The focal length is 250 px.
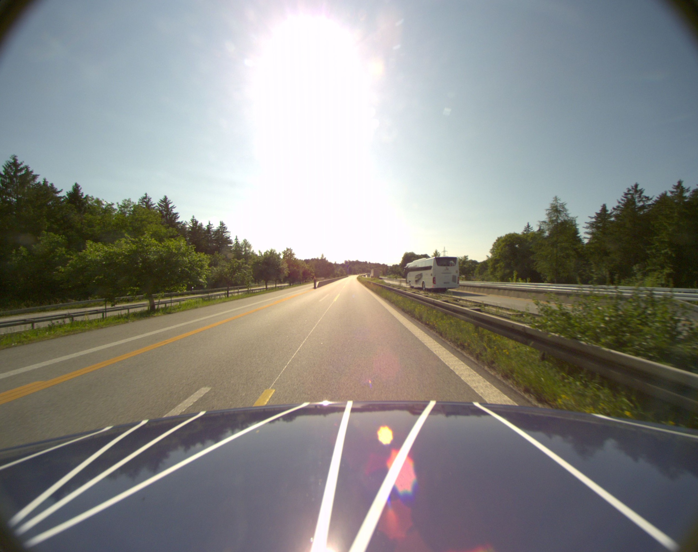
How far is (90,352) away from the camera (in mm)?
5809

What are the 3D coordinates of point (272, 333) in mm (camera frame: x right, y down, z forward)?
(-2334, 1631, 7390)

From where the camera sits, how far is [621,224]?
53132 millimetres

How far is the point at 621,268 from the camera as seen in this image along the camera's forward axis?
53367 millimetres

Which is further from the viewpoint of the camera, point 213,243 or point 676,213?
point 213,243

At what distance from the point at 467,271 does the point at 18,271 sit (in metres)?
45.9

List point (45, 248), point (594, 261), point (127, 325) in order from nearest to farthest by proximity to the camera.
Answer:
1. point (127, 325)
2. point (45, 248)
3. point (594, 261)

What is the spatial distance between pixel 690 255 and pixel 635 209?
27.2 metres

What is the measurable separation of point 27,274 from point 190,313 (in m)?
30.8

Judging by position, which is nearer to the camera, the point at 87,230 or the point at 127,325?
the point at 127,325

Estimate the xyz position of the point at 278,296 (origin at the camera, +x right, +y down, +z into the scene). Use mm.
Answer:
(-6052, 1501, 20642)

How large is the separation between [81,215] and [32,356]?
52942 millimetres

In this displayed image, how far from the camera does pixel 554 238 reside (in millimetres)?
24637

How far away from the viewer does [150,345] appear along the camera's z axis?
20.8 ft

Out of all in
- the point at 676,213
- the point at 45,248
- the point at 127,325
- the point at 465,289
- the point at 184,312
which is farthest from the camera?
the point at 676,213

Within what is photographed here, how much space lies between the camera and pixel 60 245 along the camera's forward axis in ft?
93.0

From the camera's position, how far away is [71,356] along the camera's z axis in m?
5.56

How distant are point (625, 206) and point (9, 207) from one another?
103 m

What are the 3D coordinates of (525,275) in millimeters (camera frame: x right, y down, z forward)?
(48631, -974, 67966)

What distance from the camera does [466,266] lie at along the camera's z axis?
21.1 meters

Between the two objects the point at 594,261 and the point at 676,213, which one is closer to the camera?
the point at 676,213

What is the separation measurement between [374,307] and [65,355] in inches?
408

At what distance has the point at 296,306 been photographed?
13822mm
